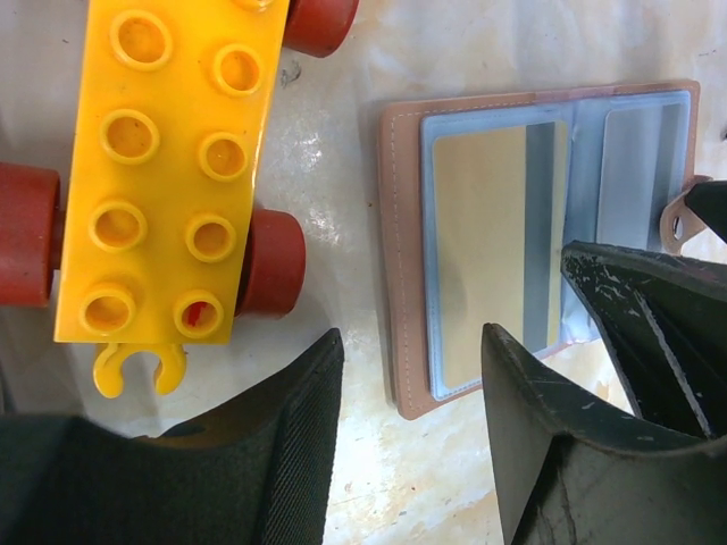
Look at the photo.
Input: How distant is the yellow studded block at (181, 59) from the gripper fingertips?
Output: 9.5 cm.
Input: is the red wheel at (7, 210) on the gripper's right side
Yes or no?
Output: No.
